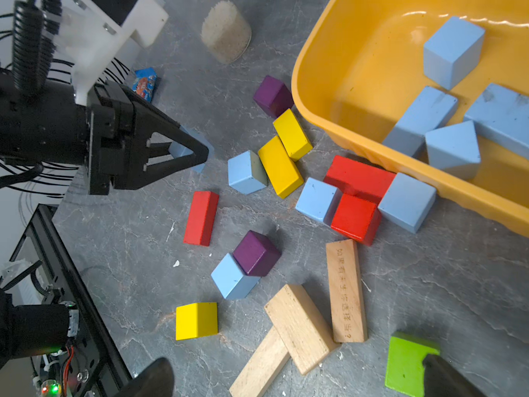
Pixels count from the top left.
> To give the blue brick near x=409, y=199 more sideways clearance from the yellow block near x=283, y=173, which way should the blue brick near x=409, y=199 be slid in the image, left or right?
right
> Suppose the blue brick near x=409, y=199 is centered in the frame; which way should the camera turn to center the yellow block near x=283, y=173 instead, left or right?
left
